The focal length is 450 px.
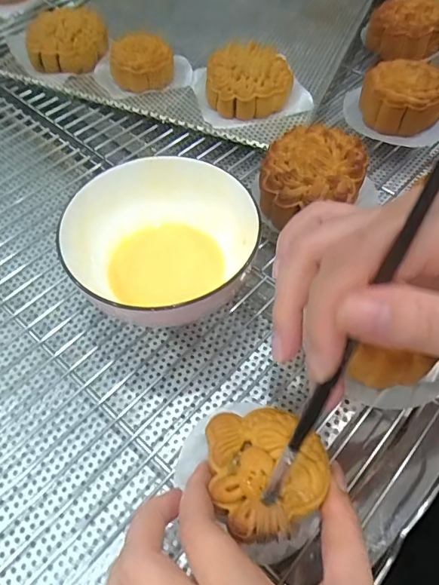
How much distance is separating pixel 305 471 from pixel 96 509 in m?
0.13

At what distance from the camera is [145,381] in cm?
29.9

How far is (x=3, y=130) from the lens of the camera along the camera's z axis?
1.372 feet

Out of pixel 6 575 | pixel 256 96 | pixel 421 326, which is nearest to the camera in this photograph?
pixel 421 326

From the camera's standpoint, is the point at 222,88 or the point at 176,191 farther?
the point at 222,88

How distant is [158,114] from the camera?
0.41m

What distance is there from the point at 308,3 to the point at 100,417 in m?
0.53

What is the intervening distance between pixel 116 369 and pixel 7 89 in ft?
1.07

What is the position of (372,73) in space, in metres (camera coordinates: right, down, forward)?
(0.135, -0.194, 0.397)

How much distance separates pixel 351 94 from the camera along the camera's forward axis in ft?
1.42

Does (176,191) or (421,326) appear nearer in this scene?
(421,326)

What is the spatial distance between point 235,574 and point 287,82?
38.9 centimetres

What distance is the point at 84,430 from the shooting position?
11.11 inches

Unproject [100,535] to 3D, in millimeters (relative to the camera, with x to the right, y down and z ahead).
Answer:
(-65, 134, 247)

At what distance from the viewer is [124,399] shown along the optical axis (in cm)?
29.2

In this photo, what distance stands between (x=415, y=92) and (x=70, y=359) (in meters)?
0.35

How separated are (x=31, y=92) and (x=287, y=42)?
0.905 ft

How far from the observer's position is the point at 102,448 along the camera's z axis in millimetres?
275

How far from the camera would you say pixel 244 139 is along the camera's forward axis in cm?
39.4

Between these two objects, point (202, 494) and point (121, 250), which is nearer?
point (202, 494)

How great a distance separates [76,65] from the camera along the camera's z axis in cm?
44.2

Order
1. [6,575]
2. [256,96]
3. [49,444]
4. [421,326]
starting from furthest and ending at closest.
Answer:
[256,96] → [49,444] → [6,575] → [421,326]

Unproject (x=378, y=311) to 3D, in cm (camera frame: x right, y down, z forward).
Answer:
(4.9, 0.6, 13.9)
